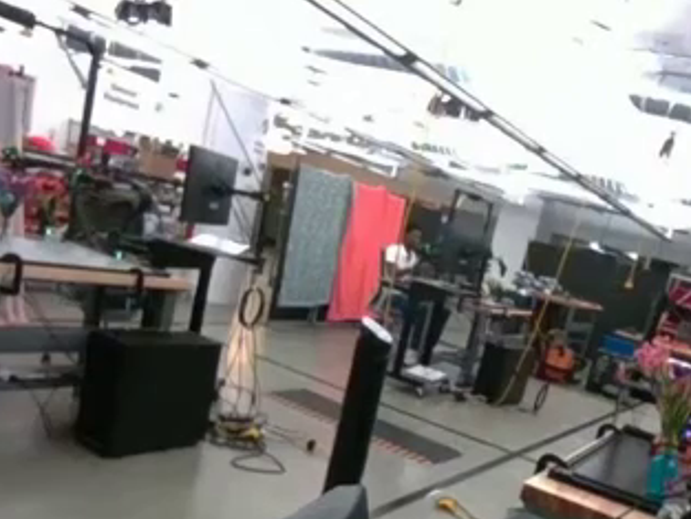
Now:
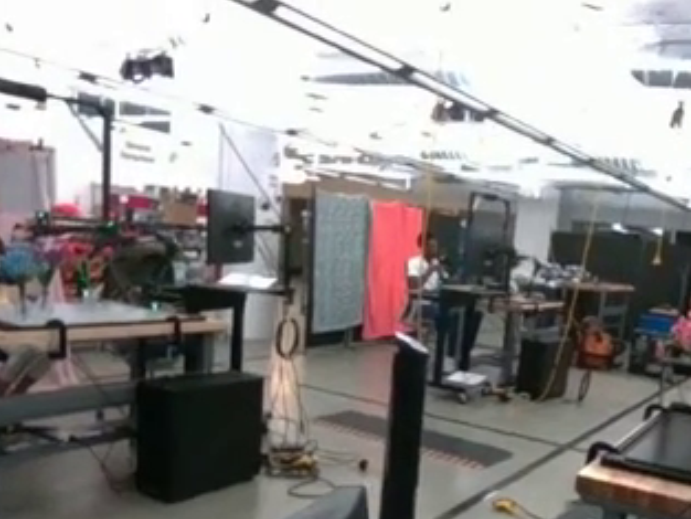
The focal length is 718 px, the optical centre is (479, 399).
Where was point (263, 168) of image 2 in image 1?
[251, 133]
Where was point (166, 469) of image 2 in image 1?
[110, 423]
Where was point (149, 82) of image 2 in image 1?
[144, 27]
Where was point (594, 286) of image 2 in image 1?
[565, 300]
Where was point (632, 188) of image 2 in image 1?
[614, 210]
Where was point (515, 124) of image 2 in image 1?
[509, 129]
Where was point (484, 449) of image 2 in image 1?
[434, 446]
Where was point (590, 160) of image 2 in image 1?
[577, 175]
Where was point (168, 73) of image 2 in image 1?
[166, 21]
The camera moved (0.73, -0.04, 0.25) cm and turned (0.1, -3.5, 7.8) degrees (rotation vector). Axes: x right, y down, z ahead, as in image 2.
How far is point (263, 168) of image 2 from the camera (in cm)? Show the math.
In image 1: (251, 133)
Lens distortion: small
Without the rotation = (251, 133) rotated by (-0.1, 3.5, -7.8) degrees = (265, 169)
Shift in x = 265 - 263 = 2 px, too small to triangulate
Depth ≈ 548.8 cm
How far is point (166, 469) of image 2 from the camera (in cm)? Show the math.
In image 1: (110, 423)
Lens distortion: small
Without the rotation = (110, 423) rotated by (-0.1, 3.5, -7.8) degrees = (170, 469)
Shift in x = 170 - 166 = 4 px, too small to triangulate
Depth ≈ 341.8 cm
